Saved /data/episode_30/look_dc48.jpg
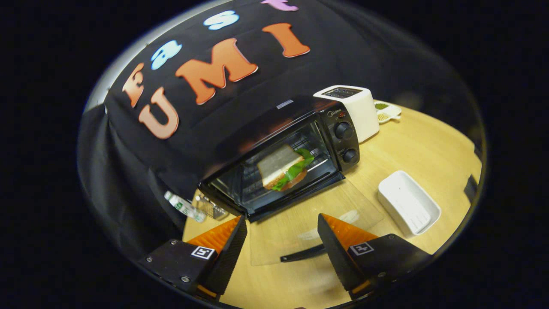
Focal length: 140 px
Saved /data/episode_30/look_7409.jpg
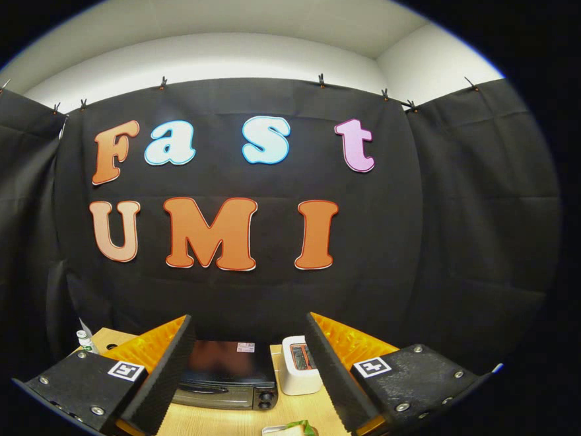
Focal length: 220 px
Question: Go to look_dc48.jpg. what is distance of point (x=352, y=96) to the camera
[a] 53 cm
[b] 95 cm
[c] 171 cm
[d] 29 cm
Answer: [d] 29 cm

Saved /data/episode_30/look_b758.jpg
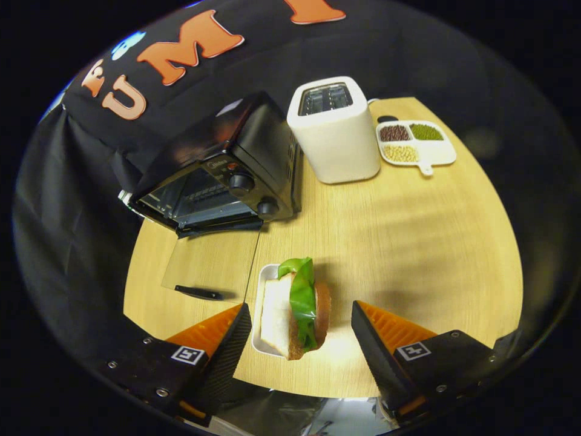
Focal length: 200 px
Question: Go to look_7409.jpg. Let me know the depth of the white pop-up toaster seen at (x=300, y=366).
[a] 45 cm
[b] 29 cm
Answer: [a] 45 cm

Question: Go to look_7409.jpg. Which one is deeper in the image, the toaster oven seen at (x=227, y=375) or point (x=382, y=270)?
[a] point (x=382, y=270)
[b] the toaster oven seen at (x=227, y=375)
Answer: [a] point (x=382, y=270)

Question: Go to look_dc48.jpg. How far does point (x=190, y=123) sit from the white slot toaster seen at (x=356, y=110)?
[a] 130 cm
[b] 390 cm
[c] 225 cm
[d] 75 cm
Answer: [d] 75 cm

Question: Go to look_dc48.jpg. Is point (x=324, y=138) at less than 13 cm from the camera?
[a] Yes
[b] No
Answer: [b] No

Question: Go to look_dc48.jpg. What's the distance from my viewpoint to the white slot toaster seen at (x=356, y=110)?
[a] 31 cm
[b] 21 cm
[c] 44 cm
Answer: [a] 31 cm

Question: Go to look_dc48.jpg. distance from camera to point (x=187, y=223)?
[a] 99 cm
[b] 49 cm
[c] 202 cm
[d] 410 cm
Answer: [b] 49 cm

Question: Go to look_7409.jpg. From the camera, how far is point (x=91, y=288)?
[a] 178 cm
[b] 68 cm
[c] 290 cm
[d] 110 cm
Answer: [b] 68 cm

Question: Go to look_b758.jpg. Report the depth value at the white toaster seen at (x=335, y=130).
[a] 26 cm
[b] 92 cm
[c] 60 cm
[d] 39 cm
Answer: [a] 26 cm

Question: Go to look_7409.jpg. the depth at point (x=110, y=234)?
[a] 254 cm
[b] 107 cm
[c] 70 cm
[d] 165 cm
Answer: [c] 70 cm

